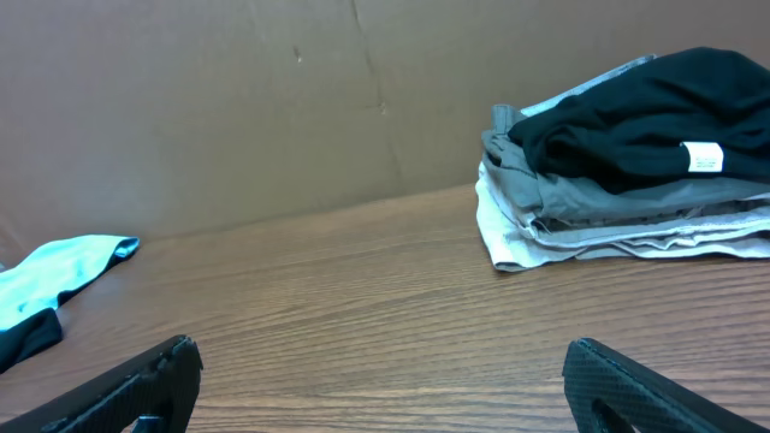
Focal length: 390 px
Measured only along the gripper's pointing direction, how far away from the fingertips is the little white tag?

26.7cm from the fingertips.

State the lateral offset of the little white tag with respect to the gripper tips.

Estimate: 29.0cm right.

